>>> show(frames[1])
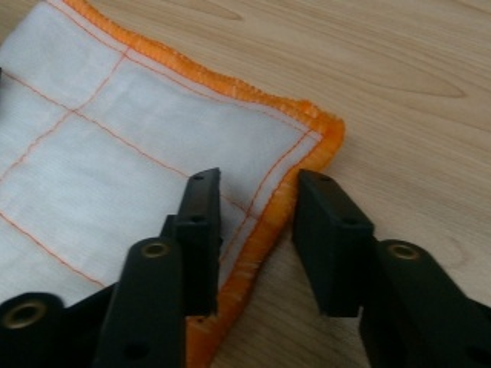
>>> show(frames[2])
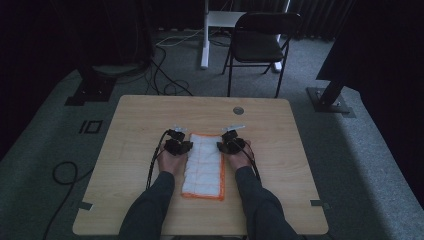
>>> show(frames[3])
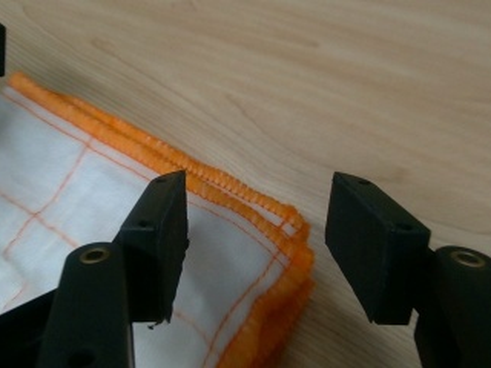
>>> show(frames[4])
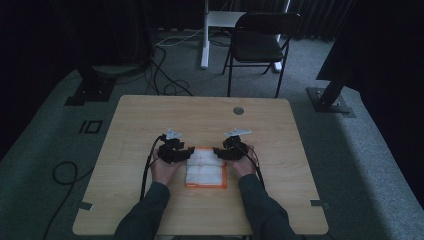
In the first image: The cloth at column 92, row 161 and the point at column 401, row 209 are 0.11 m apart.
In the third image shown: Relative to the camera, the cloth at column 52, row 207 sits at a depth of 0.14 m.
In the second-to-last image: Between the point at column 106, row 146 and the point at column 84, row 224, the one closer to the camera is the point at column 84, row 224.
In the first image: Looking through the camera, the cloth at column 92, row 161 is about 0.12 m away.
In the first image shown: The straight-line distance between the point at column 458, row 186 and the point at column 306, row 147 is 0.06 m.
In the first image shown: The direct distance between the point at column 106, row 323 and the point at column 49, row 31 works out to 0.14 m.
